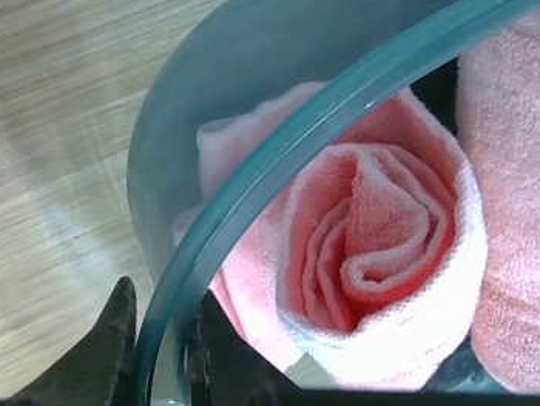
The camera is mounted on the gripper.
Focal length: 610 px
The Euclidean distance from the gripper fingertips to the pink towel at <355, 274> is six centimetres.
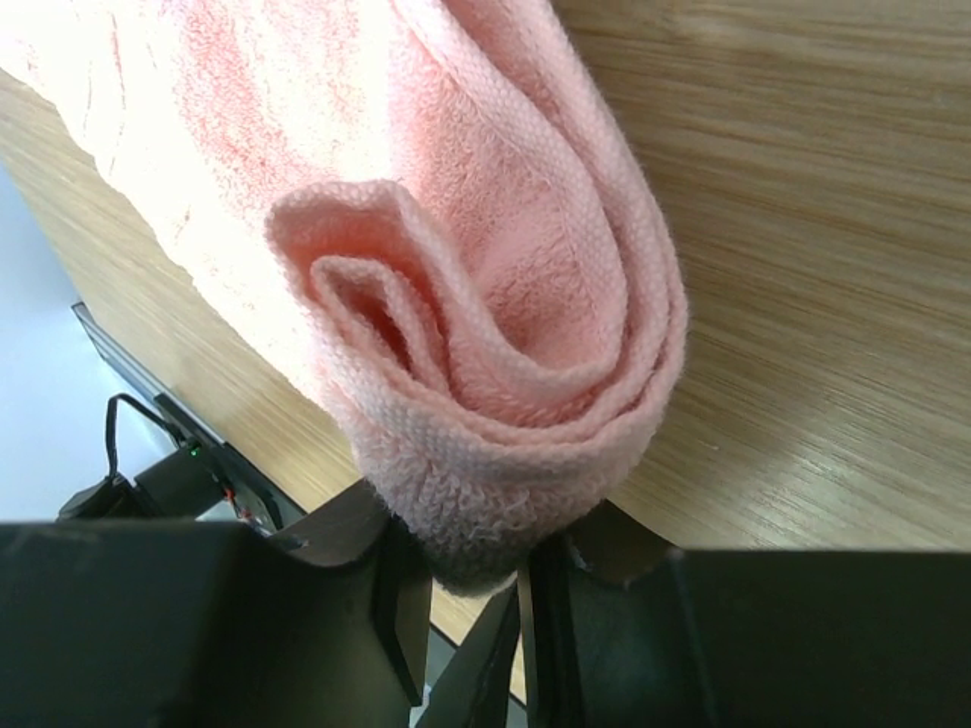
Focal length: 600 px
The Euclidean distance from the gripper fingertips to the pink towel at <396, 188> is eight centimetres.
